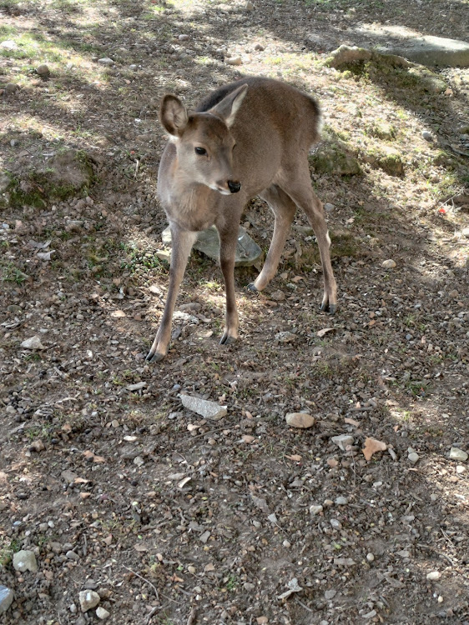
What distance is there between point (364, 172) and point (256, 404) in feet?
12.1

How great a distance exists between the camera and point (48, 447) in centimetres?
411

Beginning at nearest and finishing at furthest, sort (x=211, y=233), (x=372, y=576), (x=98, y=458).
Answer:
(x=372, y=576), (x=98, y=458), (x=211, y=233)

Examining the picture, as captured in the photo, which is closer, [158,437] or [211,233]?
[158,437]

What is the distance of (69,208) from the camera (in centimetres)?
605

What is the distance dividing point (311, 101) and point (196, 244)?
5.11ft

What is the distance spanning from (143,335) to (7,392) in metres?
1.12

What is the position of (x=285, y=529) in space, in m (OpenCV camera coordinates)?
(0.27, 1.16, 3.70)

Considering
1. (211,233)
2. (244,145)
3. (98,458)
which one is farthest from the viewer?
(211,233)

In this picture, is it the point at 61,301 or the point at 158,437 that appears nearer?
the point at 158,437

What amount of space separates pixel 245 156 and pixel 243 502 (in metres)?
2.59

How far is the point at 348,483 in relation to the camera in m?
4.03

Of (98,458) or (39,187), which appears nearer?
(98,458)

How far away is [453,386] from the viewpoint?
4891 millimetres

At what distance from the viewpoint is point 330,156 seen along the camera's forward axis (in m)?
7.21

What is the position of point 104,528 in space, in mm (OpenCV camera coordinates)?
(-677, 1129, 3631)

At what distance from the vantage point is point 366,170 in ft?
24.4

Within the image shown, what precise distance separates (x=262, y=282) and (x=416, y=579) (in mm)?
3044

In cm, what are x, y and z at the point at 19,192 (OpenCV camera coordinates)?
(-185, -104, 598)

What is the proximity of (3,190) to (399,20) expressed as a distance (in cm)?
820

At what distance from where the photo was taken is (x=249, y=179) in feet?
17.3

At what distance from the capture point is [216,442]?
14.0 ft

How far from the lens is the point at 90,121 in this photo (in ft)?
23.0
